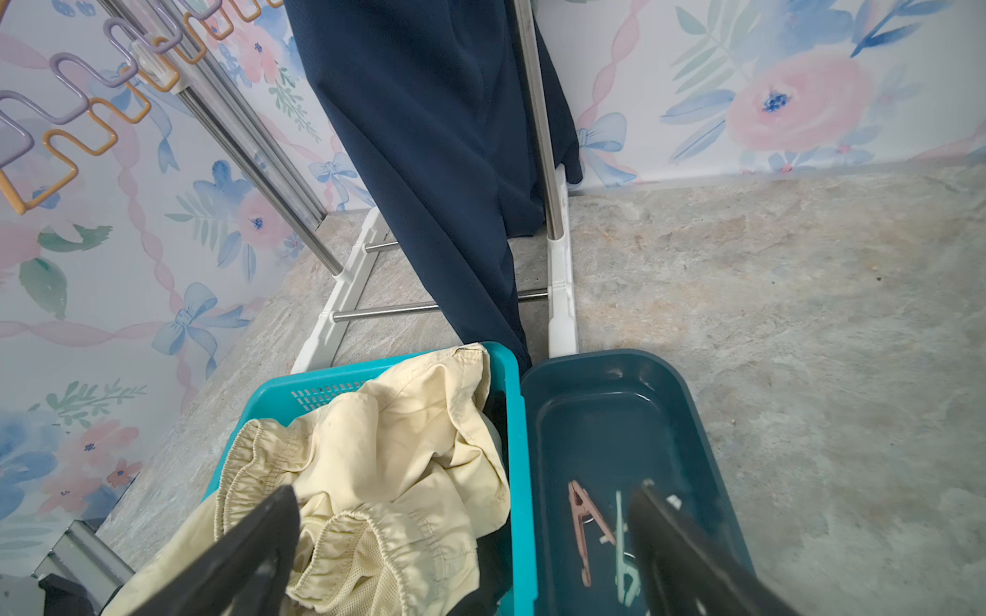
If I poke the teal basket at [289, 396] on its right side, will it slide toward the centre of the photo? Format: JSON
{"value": "no"}
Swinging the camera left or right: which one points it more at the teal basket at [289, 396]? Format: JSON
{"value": "left"}
